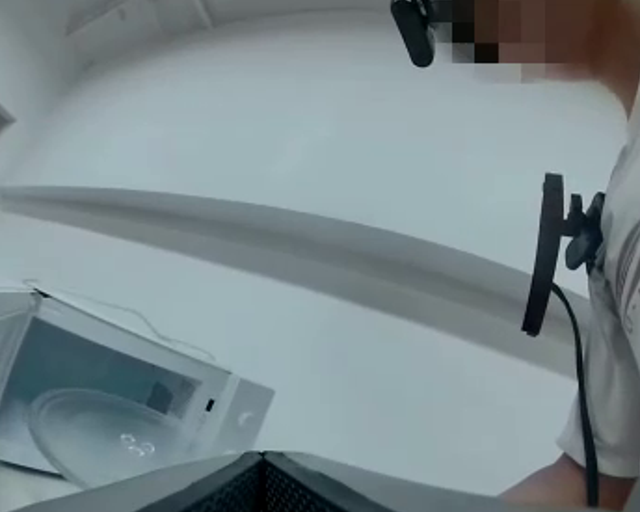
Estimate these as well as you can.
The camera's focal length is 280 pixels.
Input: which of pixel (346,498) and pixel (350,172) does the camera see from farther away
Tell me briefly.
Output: Looks like pixel (350,172).
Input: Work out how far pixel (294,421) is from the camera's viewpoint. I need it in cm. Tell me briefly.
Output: Close to 66.5 cm.
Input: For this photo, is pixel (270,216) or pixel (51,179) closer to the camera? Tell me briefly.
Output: Pixel (270,216).
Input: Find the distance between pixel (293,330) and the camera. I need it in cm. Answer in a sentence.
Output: It's about 79.6 cm away.
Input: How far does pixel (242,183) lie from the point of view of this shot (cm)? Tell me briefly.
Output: Maybe 88.3 cm.
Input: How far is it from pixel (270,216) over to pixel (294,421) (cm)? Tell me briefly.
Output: 60.5 cm
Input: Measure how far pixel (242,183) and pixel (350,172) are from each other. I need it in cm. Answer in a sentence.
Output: It comes to 33.3 cm.
